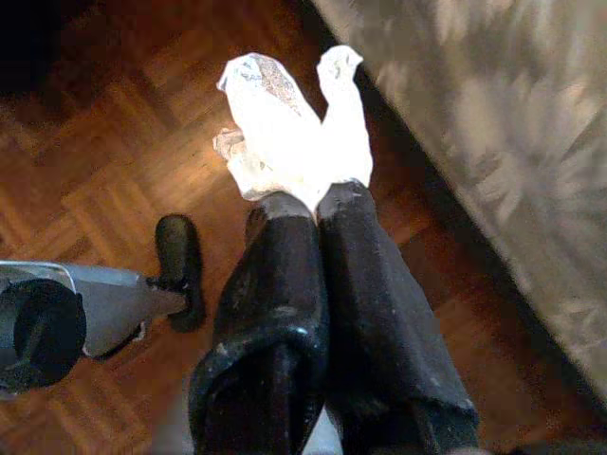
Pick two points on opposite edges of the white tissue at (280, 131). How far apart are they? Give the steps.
Physical span ≈ 4.5 cm
Edge pixels: (216, 137), (364, 125)
Span in pixels = √((364 − 216)² + (137 − 125)²) = 148 px
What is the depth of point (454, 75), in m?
0.29
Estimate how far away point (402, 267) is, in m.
0.07
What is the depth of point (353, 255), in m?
0.06
